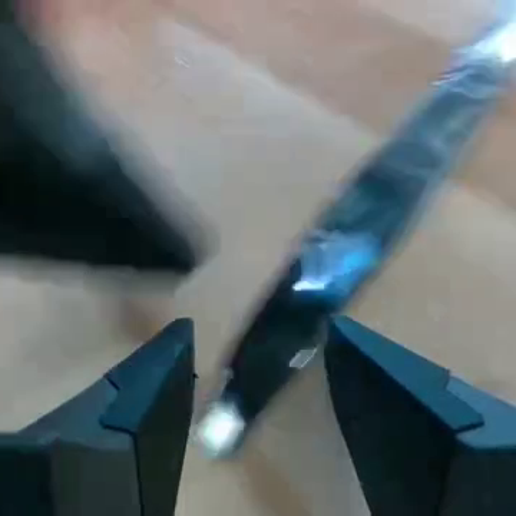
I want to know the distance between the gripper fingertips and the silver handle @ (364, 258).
3 cm in a straight line.
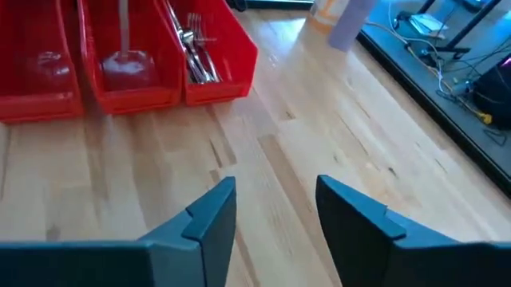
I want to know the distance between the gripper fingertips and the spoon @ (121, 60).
40 cm in a straight line.
